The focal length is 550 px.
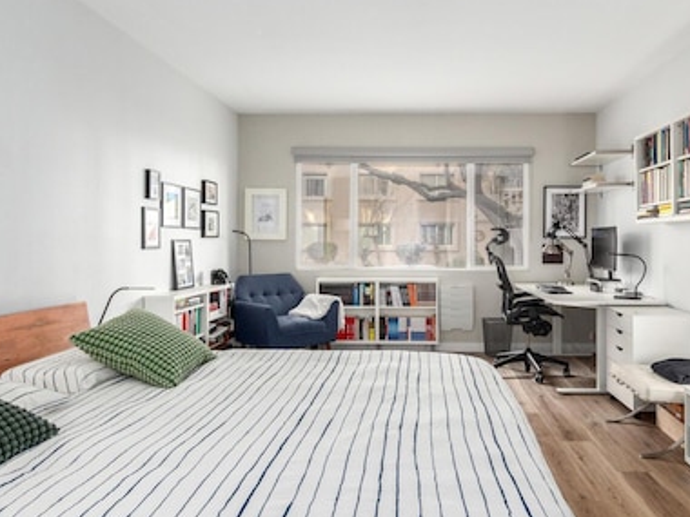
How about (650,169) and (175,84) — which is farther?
(175,84)

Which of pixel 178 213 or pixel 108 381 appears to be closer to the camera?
pixel 108 381

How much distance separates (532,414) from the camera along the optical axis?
3646 mm

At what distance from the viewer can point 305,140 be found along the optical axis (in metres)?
5.89

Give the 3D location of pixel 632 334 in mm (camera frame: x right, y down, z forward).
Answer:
(1931, 511, 3480)

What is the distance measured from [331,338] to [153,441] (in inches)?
136

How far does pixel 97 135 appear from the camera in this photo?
11.2 feet

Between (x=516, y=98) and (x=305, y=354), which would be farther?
(x=516, y=98)

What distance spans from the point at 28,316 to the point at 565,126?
16.4ft

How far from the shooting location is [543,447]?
3.06m

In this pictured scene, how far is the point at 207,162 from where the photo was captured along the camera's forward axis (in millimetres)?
5140

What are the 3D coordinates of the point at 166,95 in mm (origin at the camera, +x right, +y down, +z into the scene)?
(-1328, -1241, 4312)

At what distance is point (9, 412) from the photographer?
5.72 feet

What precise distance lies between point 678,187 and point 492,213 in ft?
8.14

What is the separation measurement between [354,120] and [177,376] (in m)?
3.93

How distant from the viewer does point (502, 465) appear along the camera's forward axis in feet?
4.81

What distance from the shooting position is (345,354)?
9.83 feet

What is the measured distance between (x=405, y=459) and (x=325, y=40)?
294 cm

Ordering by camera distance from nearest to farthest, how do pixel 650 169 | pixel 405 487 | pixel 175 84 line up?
1. pixel 405 487
2. pixel 650 169
3. pixel 175 84

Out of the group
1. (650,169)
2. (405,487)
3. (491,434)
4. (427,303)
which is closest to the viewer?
(405,487)

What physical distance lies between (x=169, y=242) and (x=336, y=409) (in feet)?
9.06

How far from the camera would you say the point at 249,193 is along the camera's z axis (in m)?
5.98

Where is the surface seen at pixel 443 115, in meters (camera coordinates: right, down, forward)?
(1.06, -1.51, 5.67)
